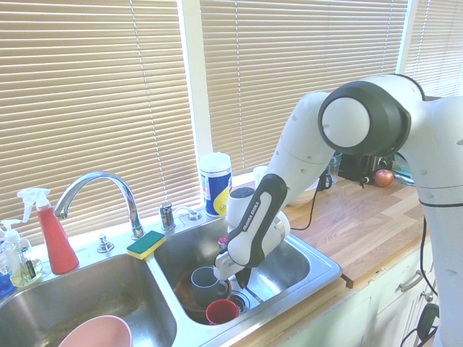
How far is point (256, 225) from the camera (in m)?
0.600
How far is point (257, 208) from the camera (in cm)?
58.7
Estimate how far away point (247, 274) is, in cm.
87.5
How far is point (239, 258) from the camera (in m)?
0.642
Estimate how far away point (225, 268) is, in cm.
78.5
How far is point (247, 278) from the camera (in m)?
0.883
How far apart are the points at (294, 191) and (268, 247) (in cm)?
16.6
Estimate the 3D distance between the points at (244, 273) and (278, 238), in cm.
25.0
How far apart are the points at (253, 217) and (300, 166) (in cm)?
14.9
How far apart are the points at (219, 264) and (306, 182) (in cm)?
36.4
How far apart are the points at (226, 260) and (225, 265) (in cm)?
1.6
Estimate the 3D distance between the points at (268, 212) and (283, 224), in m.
0.145
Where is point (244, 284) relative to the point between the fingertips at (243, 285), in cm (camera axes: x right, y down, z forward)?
0.4, -0.9, -1.6
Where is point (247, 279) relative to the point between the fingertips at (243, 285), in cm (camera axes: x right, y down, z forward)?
1.3, -2.4, -1.5
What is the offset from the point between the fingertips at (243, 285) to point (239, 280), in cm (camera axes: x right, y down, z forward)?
-1.2, -2.1, -2.0
